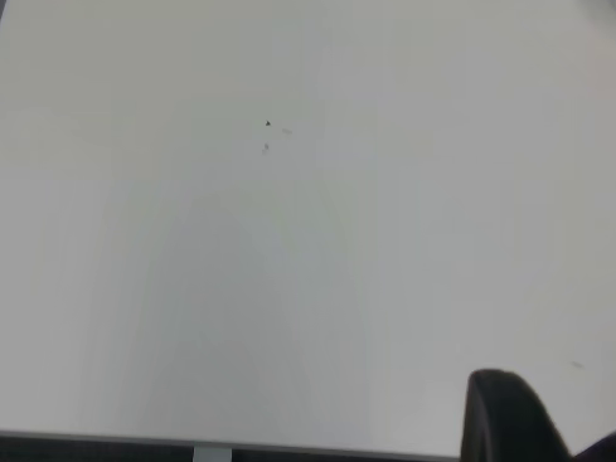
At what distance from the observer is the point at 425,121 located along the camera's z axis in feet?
1.856

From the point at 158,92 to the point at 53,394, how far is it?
0.234m

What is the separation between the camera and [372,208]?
530 mm

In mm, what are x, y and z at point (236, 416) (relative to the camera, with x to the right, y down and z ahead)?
(-43, 112, 461)

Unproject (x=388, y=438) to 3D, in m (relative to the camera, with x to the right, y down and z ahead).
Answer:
(0.048, 0.123, 0.457)

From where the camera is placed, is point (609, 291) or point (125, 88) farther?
point (125, 88)

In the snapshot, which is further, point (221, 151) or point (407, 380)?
point (221, 151)

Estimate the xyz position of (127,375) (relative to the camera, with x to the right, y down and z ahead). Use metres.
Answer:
(-0.111, 0.090, 0.472)

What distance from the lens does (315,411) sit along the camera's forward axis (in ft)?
1.520

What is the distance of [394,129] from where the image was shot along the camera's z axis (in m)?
0.562

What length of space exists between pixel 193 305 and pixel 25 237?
12.6cm

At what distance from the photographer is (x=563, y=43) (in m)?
0.604

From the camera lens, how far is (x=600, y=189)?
0.542 m

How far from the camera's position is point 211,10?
612 mm

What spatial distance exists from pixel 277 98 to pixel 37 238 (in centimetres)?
19.9

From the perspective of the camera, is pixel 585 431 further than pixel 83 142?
No

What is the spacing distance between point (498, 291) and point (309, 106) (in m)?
0.191

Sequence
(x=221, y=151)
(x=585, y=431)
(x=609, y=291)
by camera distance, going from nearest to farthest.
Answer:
(x=585, y=431)
(x=609, y=291)
(x=221, y=151)

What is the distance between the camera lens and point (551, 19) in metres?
0.615

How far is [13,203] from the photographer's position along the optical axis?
52.7 cm

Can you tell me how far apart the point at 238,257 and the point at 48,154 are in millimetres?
160

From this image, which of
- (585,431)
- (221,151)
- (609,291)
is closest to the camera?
(585,431)

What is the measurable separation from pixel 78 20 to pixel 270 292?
277 millimetres
